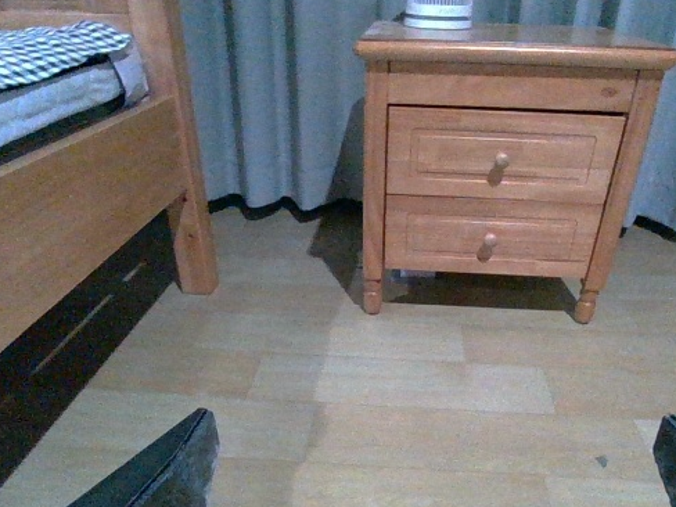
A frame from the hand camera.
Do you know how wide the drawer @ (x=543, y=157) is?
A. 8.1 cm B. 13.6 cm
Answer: B
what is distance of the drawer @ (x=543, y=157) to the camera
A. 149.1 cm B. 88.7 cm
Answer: B
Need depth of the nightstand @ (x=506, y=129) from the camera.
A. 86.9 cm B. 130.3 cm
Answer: A
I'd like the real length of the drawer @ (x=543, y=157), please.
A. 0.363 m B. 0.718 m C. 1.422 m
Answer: A
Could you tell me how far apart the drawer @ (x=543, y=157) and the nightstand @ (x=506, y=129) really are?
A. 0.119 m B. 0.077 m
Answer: B
